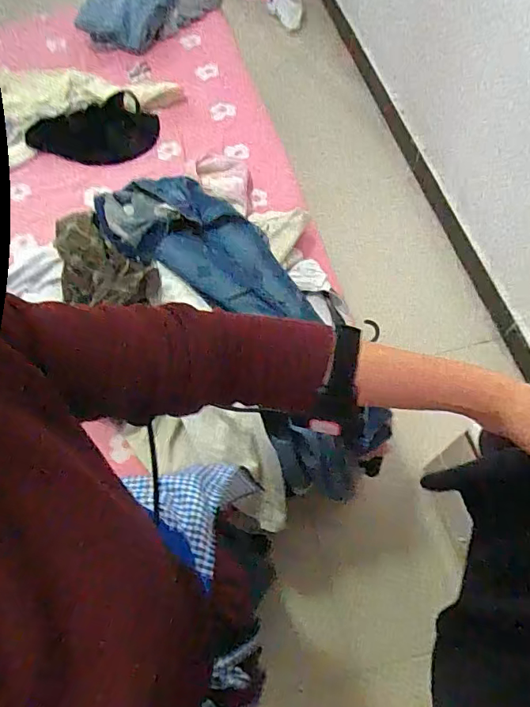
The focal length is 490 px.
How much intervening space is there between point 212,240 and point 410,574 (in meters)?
1.05

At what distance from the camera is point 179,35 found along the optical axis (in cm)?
180.3

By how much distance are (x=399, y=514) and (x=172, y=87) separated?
58.98 inches

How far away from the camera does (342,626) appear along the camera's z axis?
135.3cm

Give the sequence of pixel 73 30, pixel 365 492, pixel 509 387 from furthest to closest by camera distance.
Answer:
pixel 73 30
pixel 365 492
pixel 509 387

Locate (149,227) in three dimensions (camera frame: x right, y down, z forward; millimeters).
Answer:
(-282, -307, 1192)

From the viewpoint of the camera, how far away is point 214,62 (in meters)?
1.73

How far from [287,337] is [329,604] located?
1.23 metres

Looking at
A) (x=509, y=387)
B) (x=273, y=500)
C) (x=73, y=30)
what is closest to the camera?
(x=509, y=387)

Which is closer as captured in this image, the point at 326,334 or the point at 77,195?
the point at 326,334

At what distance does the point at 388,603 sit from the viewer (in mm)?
1350

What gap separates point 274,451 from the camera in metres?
1.07

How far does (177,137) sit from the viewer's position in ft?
5.21

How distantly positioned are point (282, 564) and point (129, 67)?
174.6 cm

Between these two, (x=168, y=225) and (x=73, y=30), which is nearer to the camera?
(x=168, y=225)

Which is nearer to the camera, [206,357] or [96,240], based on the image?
[206,357]

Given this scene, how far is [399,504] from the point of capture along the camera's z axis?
141.5cm

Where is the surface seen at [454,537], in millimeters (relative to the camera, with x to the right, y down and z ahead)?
(516, 501, 1333)

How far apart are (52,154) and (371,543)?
156.0cm

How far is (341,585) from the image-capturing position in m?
1.41

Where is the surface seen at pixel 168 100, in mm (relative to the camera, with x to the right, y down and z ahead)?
(-312, -821, 1590)

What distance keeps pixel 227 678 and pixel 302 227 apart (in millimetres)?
1040

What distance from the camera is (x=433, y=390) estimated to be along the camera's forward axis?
0.41 metres
